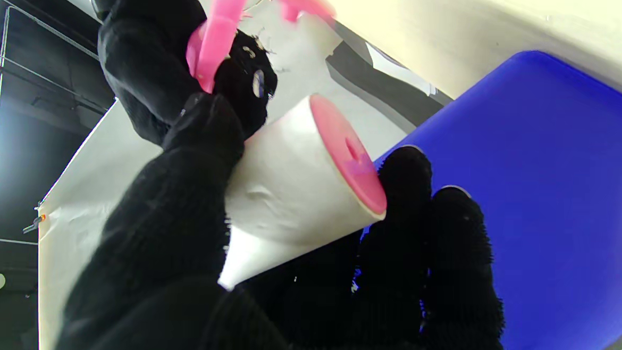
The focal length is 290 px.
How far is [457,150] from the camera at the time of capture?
0.258m

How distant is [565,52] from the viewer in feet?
0.782

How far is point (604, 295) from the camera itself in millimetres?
198

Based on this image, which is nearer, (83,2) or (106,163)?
(106,163)

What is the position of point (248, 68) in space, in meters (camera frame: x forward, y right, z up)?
(0.192, -0.042, 0.071)

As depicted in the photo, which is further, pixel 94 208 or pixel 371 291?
pixel 94 208

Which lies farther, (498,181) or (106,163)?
(106,163)

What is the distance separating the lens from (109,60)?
0.489 ft

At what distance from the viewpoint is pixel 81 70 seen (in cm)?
438.3

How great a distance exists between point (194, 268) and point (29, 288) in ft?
10.297

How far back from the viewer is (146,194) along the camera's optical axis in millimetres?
66

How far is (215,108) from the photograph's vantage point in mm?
89

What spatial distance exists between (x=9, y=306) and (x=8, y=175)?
1.195 m

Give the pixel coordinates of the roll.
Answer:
(290, 193)

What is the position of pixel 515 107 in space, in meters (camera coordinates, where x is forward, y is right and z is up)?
(0.250, 0.168, 0.055)

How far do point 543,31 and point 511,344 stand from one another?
23.8cm

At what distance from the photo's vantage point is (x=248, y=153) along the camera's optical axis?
0.325 ft

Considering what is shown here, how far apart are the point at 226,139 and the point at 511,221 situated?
0.230 metres
